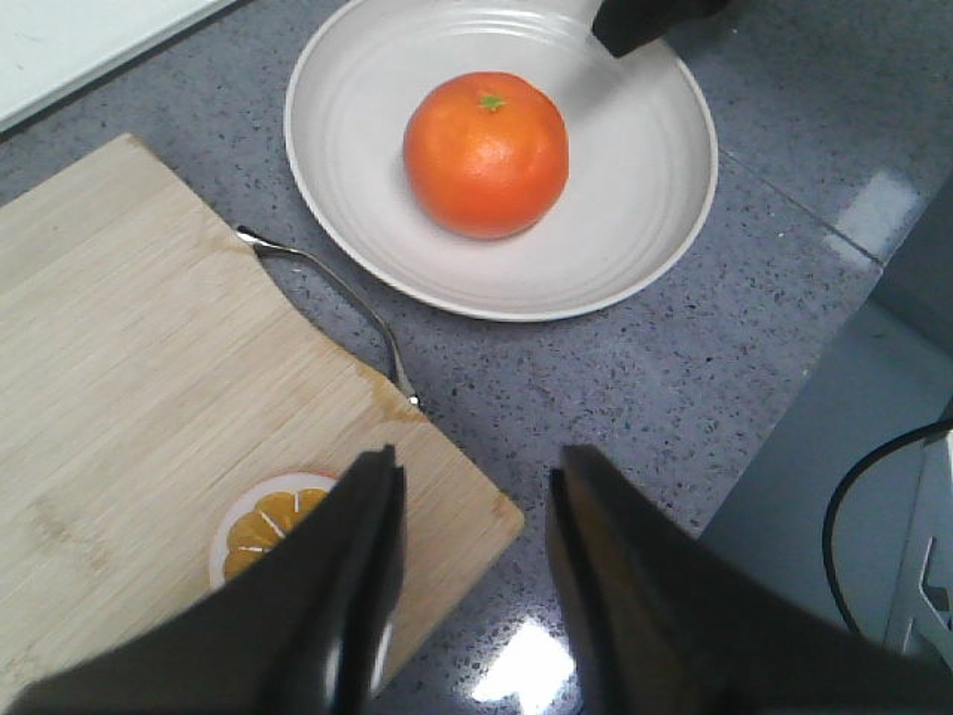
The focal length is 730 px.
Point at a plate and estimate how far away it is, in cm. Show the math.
Pixel: (630, 212)
Opposite edges: (291, 160), (716, 160)
Size in the image = 716 - 291 = 425 px
Actual size ≈ 19.5 cm
Distance from the camera = focal length * actual size / size in the image = 730 * 19.5 / 425 = 33.5 cm
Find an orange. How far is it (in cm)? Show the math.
Pixel: (484, 137)
Opposite edges: (486, 72), (486, 237)
Size in the image = 237 - 72 = 165 px
Actual size ≈ 7.0 cm
Distance from the camera = focal length * actual size / size in the image = 730 * 7.0 / 165 = 31.0 cm
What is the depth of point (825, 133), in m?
0.392
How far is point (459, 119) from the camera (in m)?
0.296
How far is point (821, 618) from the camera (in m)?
0.071
